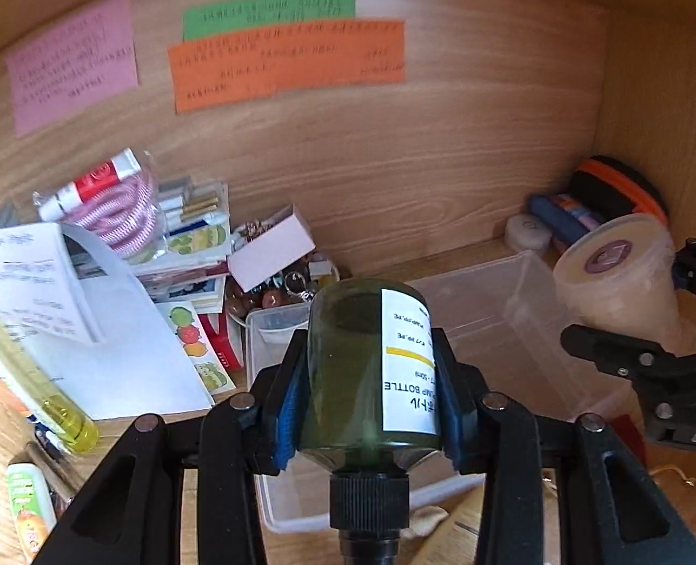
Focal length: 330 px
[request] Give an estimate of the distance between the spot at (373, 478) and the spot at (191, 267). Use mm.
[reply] 178 mm
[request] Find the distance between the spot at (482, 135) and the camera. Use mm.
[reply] 321 mm
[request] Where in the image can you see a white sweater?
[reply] This image doesn't seem to have a white sweater in it.
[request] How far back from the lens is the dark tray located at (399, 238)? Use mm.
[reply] I can't see the dark tray here.
